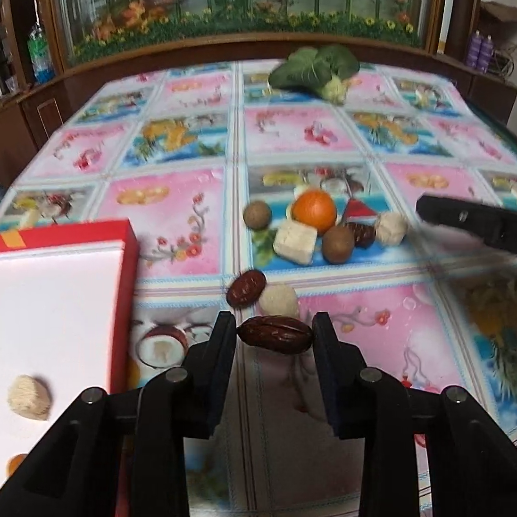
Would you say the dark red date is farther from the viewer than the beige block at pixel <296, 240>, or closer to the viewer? closer
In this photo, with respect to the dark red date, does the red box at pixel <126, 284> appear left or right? left
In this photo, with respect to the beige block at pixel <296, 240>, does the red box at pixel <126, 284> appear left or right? left
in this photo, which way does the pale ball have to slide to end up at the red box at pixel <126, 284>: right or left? left
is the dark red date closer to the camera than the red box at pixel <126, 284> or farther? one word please closer
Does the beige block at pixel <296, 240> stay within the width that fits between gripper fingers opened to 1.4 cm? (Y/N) N.
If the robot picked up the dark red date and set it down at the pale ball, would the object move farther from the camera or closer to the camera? farther
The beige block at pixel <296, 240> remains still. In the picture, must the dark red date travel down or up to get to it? up
